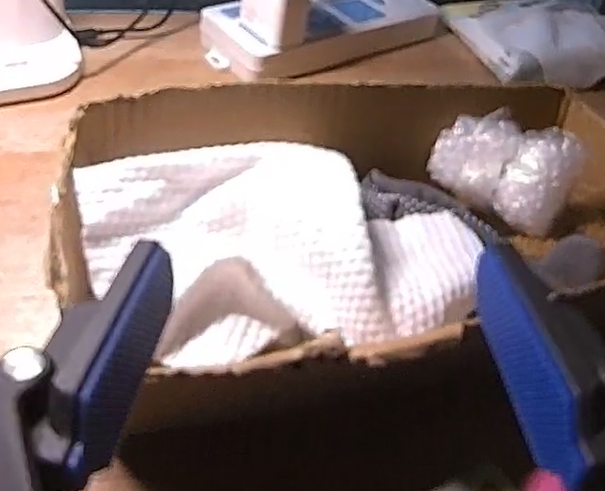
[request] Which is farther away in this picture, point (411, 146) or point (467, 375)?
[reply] point (411, 146)
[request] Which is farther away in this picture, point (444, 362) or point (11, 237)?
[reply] point (11, 237)
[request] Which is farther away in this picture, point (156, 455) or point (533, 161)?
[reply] point (533, 161)
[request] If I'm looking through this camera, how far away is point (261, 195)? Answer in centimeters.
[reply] 21.2 cm
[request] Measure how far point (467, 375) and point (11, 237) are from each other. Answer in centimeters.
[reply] 21.1 cm
